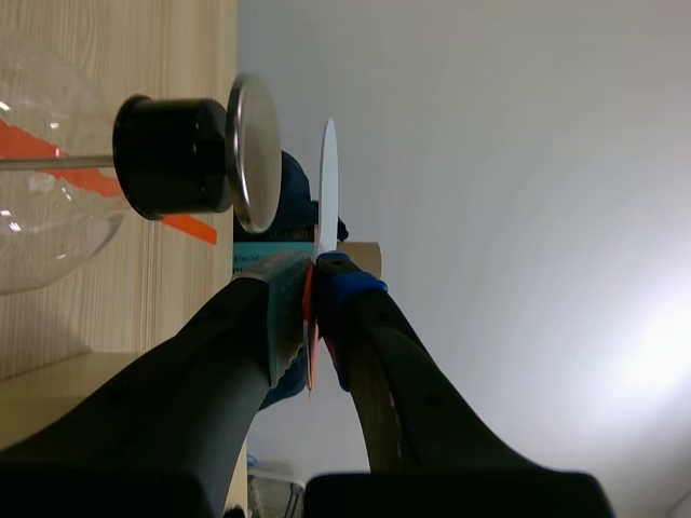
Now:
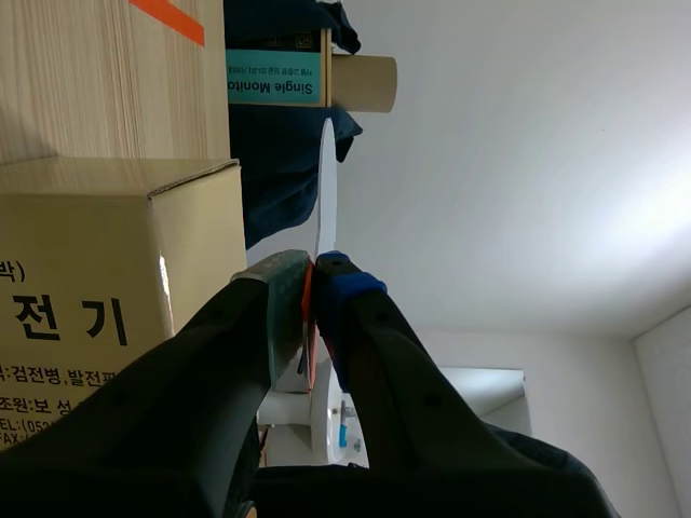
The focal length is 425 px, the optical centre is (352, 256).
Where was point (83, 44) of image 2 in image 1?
[124, 260]
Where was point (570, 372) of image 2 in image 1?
out of view
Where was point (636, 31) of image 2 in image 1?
[582, 208]
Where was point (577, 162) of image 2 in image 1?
[558, 318]
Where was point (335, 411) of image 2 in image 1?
out of view
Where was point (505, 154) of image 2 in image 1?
[490, 314]
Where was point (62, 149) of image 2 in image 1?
[94, 345]
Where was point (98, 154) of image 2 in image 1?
[121, 346]
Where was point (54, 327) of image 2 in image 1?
out of view
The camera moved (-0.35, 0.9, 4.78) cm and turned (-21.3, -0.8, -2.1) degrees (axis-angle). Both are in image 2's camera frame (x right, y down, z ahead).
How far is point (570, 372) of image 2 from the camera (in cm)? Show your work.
In image 1: out of view, so can't triangulate
Estimated depth ≈ 259.6 cm
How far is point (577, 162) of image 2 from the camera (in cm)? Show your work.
In image 1: (558, 318)
Lens distortion: small
With the camera's turn undone = (558, 318) rotated by (21.3, 0.8, 2.1) degrees = (568, 166)
Shift in x = 568 - 577 = -9 px, too small to triangulate
Estimated depth ≈ 134.2 cm
